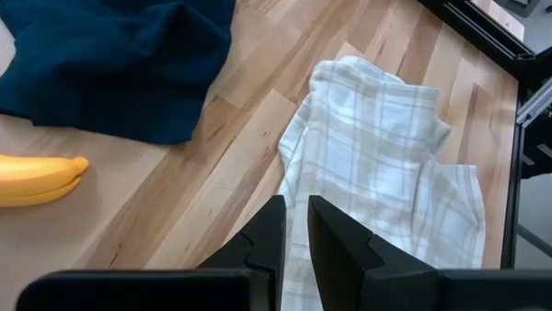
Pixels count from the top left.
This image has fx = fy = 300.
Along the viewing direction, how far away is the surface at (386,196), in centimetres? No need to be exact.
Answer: 33 cm
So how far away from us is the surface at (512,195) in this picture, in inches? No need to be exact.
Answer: 17 in
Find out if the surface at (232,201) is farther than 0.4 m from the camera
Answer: no
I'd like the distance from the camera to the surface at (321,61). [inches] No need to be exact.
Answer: 14 in
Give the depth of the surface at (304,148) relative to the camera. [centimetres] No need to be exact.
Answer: 30 cm
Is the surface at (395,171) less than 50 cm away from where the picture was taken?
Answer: yes
